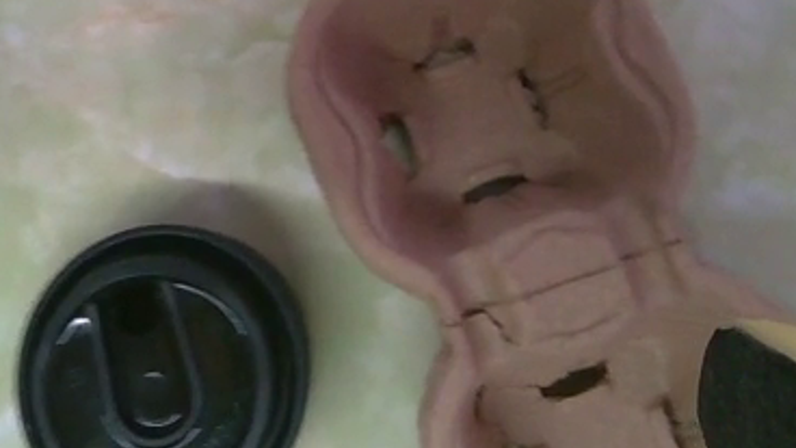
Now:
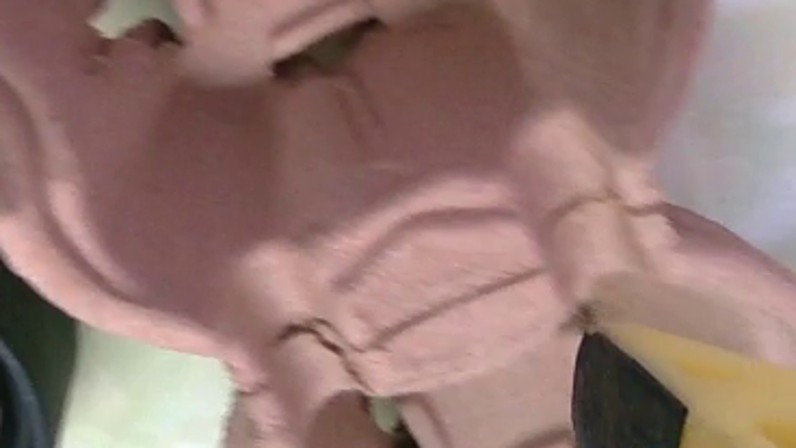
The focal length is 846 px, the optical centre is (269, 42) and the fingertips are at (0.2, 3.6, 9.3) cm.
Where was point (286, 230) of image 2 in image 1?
[475, 244]
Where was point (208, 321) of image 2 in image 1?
[432, 270]
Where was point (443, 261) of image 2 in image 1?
[563, 252]
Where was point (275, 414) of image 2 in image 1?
[464, 344]
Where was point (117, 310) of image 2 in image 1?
[386, 253]
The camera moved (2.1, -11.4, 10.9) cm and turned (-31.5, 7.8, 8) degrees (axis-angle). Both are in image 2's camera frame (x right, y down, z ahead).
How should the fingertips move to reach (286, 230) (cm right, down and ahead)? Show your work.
In image 1: (475, 244)
Lens distortion: small
Corrected for the turn = (475, 244) rotated by (31.5, -7.8, -8) degrees = (351, -256)
Disparity in y = -256 - 230 = -486 px
Pixels from centre = -256 - 42 = -298 px
Depth = (focal length × move down - pixels from centre × move ahead) / disparity = (846 × (-11.4) - (-298) × 10.9) / (-486) = (-9644.4 - (-3248.2)) / (-486) = -6396.2 / (-486) = 13.2 cm
Right of the camera = (x - centre x) × depth / focal length = (286 - 269) × 13.2 / 846 = 0.3 cm
Down from the camera = (y - centre y) × depth / focal length = (230 - 42) × 13.2 / 846 = 2.9 cm
From the fingertips = (right, down, depth) - fingertips = (0.3, 2.9, 13.2) - (0.2, 3.6, 9.3) = (0.1, -0.7, 3.9) cm
Would the fingertips close on that exact spot? no
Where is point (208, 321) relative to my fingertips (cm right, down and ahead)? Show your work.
In image 1: (432, 270)
Lens distortion: small
Corrected for the turn = (432, 270) rotated by (31.5, -7.8, -8) degrees = (310, -223)
Disparity in y = -223 - 321 = -544 px
Pixels from centre = -223 - 42 = -265 px
Depth = (focal length × move down - pixels from centre × move ahead) / disparity = (846 × (-11.4) - (-265) × 10.9) / (-544) = (-9644.4 - (-2888.5)) / (-544) = -6755.9 / (-544) = 12.4 cm
Right of the camera = (x - centre x) × depth / focal length = (208 - 269) × 12.4 / 846 = -0.9 cm
Down from the camera = (y - centre y) × depth / focal length = (321 - 42) × 12.4 / 846 = 4.1 cm
From the fingertips = (right, down, depth) - fingertips = (-0.9, 4.1, 12.4) - (0.2, 3.6, 9.3) = (-1.1, 0.5, 3.1) cm
Would the fingertips close on that exact spot? no
